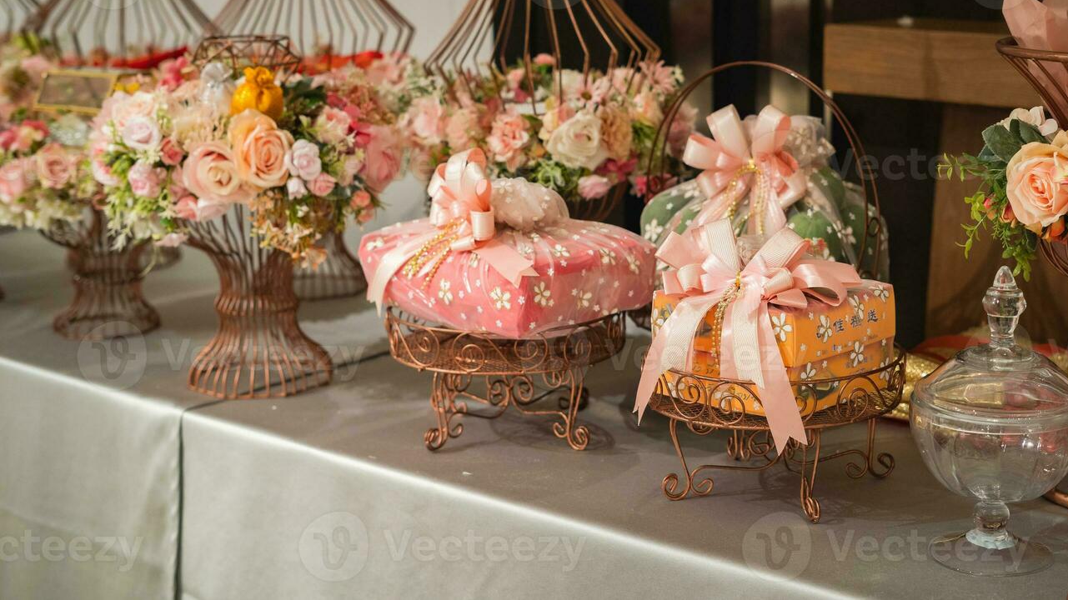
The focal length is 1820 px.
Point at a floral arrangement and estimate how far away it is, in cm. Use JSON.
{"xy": [244, 153], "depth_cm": 151.0}
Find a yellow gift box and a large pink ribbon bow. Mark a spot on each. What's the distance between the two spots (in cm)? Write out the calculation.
Yellow gift box: pixel (818, 330), depth ~ 130.0 cm
Large pink ribbon bow: pixel (743, 312), depth ~ 129.6 cm
Gap across the image ~ 5.5 cm
Depth gap = 130.0 - 129.6 = 0.4 cm
Distance = sqrt(gap across the image**2 + depth gap**2) = sqrt(5.5**2 + 0.4**2) = 5.5 cm
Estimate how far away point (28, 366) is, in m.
1.747
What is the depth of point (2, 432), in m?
1.754
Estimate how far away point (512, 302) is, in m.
1.394
